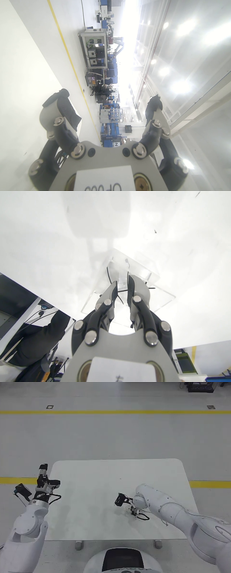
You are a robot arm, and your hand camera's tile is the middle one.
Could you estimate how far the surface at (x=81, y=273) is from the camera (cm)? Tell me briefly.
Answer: The surface at (x=81, y=273) sits 13.1 cm from the camera.
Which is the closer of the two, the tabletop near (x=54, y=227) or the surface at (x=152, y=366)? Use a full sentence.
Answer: Between the tabletop near (x=54, y=227) and the surface at (x=152, y=366), the one that comes first in depth is the surface at (x=152, y=366).
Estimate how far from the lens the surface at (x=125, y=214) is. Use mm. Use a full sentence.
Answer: The surface at (x=125, y=214) appears at a camera distance of 89 mm.
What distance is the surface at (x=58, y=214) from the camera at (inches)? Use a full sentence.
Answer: The z-distance from the camera to the surface at (x=58, y=214) is 3.5 in.
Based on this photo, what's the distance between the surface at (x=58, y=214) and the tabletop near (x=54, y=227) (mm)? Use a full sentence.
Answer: Between the surface at (x=58, y=214) and the tabletop near (x=54, y=227), the distance is 16 mm.
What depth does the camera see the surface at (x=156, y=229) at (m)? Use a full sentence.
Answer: In camera coordinates, the surface at (x=156, y=229) has a depth of 0.097 m.
